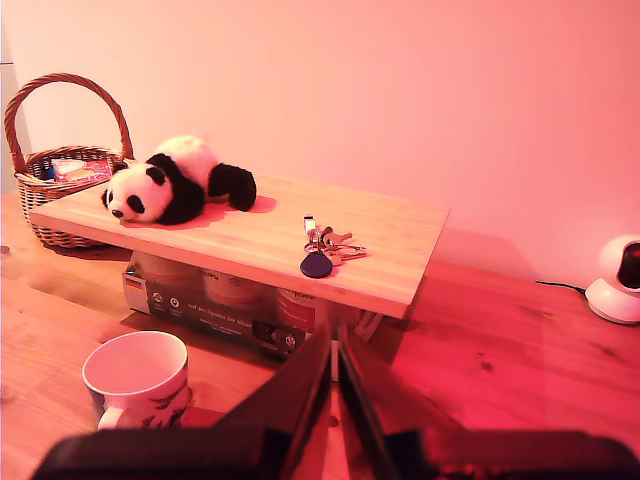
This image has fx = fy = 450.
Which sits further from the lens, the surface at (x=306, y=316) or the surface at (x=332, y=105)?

surface at (x=332, y=105)

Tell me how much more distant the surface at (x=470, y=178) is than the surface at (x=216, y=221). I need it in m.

0.196

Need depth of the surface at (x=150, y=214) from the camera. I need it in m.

0.516

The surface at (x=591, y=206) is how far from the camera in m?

0.691

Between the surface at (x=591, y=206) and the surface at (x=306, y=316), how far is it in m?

0.485

